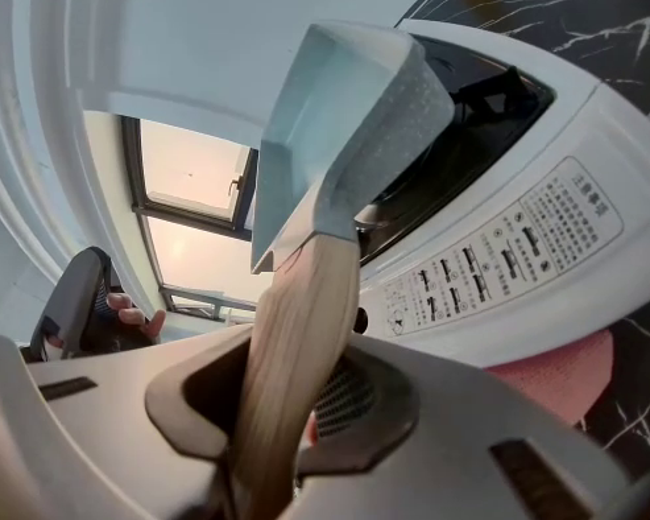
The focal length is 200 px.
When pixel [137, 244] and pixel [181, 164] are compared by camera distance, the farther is pixel [137, 244].
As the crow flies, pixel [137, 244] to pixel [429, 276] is 218.7cm.
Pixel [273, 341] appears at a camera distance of 7.0cm.
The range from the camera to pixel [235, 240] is 170.3cm.
